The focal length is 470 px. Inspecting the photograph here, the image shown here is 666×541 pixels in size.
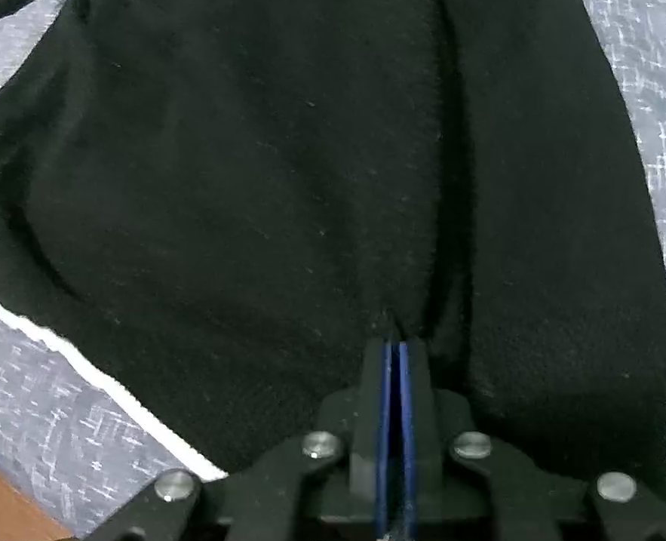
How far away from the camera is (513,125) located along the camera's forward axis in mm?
183

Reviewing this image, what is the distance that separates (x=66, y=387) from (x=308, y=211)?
0.515 feet

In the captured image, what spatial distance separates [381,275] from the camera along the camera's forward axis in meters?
0.164

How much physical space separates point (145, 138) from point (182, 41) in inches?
2.86

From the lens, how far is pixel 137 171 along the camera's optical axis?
0.708 feet

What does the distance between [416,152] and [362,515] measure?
14.0 cm

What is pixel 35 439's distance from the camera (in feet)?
0.660

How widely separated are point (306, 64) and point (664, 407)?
0.217 meters

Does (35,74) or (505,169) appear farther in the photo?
(35,74)

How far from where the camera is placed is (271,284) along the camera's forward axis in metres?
0.178

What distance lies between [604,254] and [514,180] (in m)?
0.048

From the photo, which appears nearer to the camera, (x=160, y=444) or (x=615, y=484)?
(x=615, y=484)

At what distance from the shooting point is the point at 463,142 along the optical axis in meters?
0.185

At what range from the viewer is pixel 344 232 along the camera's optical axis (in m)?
0.175

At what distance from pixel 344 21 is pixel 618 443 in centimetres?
22.6

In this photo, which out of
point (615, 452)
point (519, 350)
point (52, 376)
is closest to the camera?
point (615, 452)

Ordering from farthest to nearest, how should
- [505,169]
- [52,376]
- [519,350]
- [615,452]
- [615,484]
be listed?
[52,376], [505,169], [519,350], [615,452], [615,484]

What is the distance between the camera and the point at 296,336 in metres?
0.170

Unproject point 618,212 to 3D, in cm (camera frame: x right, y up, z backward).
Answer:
(11.0, 2.1, -15.5)

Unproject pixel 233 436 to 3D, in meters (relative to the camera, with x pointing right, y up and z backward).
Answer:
(-0.039, -0.063, -0.167)

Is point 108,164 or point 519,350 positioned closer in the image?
point 519,350

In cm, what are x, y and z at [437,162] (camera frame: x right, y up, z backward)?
(4.1, 4.2, -17.5)

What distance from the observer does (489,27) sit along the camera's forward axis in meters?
0.205
